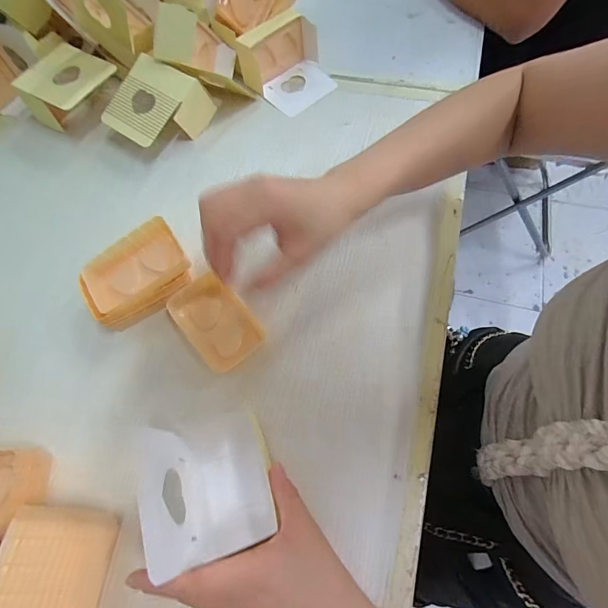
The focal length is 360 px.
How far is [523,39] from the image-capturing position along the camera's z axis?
22.11 inches

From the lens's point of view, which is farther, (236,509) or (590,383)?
(236,509)

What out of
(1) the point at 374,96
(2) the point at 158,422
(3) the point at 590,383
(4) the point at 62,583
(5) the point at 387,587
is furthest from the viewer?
(1) the point at 374,96

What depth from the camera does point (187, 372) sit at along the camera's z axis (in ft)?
1.179

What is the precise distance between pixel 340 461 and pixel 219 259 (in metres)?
0.209

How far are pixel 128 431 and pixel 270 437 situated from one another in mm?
141

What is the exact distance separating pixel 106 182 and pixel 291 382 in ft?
1.174

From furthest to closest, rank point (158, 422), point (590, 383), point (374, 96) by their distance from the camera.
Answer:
point (374, 96)
point (158, 422)
point (590, 383)

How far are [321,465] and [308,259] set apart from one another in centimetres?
18.5

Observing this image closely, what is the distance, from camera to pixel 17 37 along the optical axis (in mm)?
471

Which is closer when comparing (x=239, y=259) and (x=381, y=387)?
(x=239, y=259)

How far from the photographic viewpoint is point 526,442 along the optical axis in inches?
11.57

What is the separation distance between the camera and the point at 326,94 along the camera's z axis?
51.8cm

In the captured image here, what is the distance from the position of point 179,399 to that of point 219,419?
0.047 metres

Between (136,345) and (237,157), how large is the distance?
27.0 centimetres

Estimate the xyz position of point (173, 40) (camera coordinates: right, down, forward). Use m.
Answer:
(-0.160, -0.320, 0.435)

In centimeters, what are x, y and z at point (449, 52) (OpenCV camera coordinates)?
(21.3, -36.9, 53.6)

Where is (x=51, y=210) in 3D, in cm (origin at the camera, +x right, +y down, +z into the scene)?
(-33.0, -12.1, 46.0)

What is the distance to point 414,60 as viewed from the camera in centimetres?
53.5

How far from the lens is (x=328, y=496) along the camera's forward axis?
0.305 m

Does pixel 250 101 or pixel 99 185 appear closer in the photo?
pixel 99 185

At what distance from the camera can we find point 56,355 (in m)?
0.392

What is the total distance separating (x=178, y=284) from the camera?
0.364 metres
